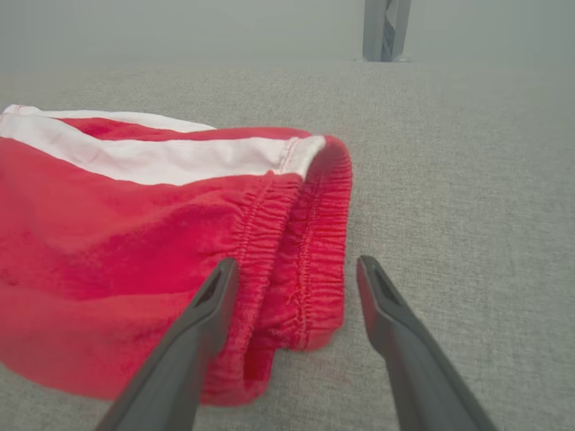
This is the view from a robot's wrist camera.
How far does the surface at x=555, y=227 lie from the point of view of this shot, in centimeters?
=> 13.9 centimeters.
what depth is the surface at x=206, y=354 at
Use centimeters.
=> 7.5 centimeters.
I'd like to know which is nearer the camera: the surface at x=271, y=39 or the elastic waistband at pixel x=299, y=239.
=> The elastic waistband at pixel x=299, y=239.
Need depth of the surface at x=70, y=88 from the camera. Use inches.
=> 12.4 inches.
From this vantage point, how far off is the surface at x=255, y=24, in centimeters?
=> 54.9 centimeters.
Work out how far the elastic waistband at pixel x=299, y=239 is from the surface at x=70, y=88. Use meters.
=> 0.334 meters.
